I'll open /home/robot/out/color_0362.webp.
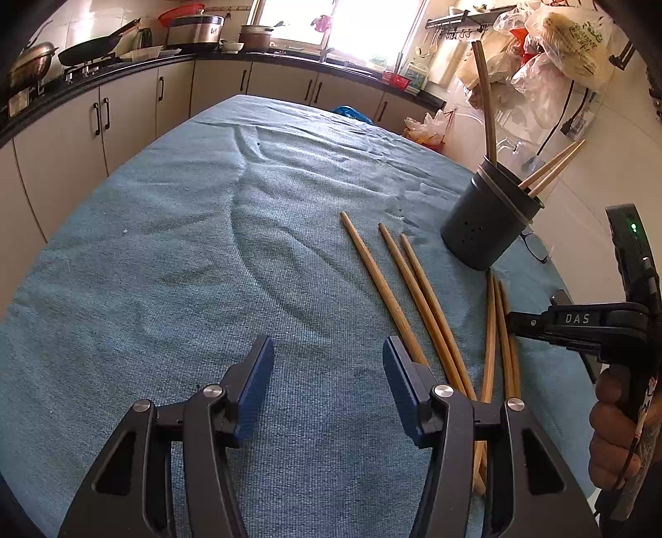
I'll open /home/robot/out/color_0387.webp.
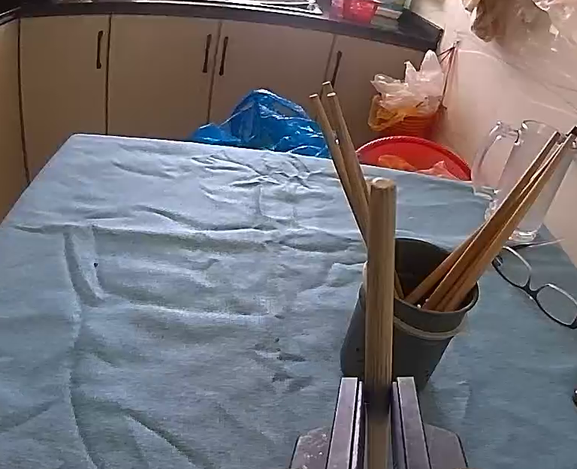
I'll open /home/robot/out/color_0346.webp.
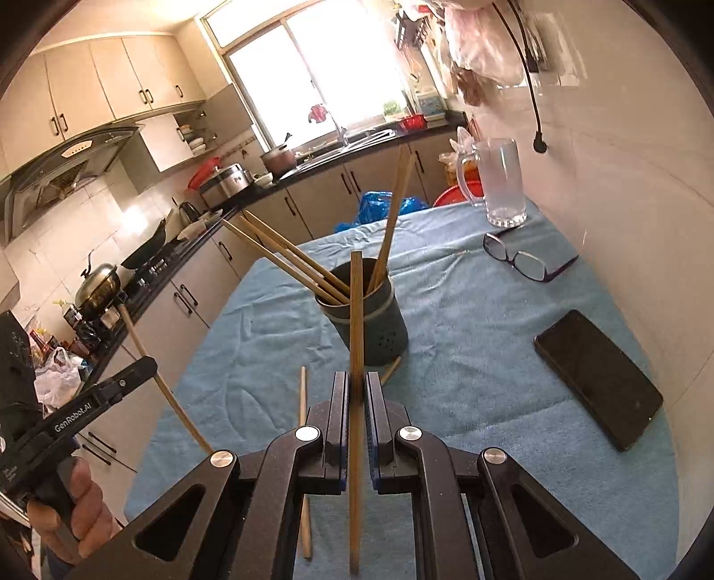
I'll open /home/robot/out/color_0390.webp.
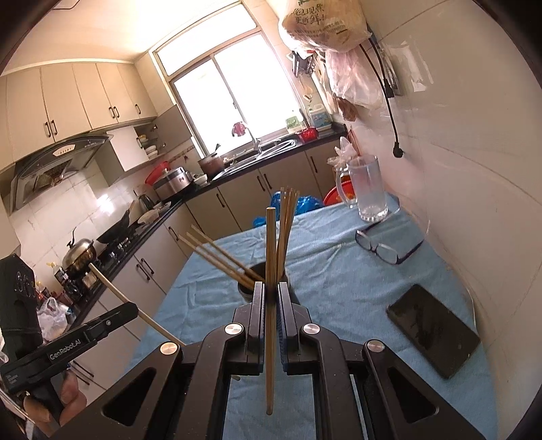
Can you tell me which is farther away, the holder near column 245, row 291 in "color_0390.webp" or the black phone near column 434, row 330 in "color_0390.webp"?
The holder.
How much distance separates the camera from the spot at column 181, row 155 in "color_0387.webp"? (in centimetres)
Roughly 60.2 cm from the viewpoint.
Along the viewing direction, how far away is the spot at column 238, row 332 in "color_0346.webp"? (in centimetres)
About 48.5 cm from the camera.
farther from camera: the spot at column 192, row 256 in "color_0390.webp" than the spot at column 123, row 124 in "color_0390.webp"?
No.
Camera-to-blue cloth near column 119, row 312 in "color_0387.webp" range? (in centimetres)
Close to 36.5 cm.
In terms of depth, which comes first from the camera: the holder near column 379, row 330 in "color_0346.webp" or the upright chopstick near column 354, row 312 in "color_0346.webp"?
Should be the upright chopstick.
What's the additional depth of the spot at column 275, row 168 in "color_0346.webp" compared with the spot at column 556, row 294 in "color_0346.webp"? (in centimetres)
Roughly 139.9 cm farther from the camera.
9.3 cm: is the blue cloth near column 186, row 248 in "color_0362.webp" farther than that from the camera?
Yes.
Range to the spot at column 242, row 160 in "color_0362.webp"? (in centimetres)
The depth is 23.7 cm.
